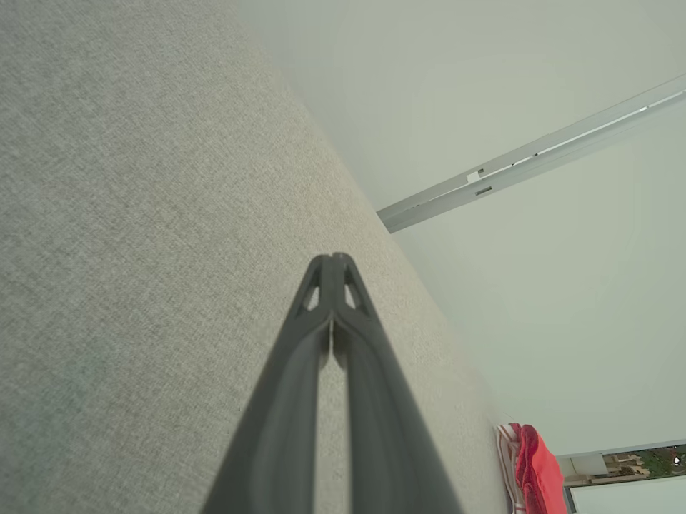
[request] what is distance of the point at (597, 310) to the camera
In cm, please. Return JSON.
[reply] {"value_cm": 92.1}
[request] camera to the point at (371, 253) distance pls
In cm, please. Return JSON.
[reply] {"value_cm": 38.4}
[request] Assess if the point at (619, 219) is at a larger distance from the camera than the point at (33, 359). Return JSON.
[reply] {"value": true}
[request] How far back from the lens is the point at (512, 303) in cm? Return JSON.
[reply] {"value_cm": 95.4}
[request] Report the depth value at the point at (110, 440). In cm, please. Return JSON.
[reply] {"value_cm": 12.6}
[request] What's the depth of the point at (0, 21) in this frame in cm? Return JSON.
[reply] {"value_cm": 13.2}
